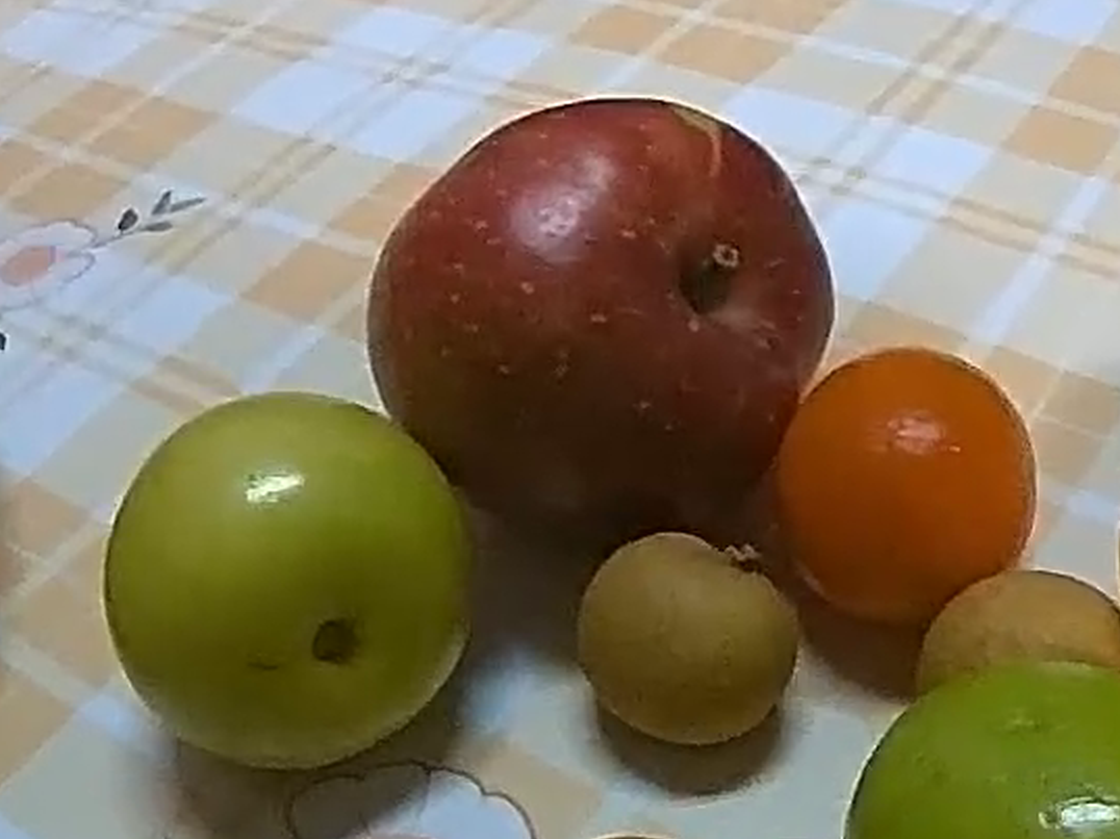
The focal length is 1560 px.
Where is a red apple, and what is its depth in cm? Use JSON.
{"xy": [600, 317], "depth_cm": 19.0}
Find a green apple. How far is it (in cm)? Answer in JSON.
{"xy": [288, 550], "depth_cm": 17.9}
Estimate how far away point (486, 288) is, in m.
0.194
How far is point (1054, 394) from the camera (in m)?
0.237
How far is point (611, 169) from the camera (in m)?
0.196
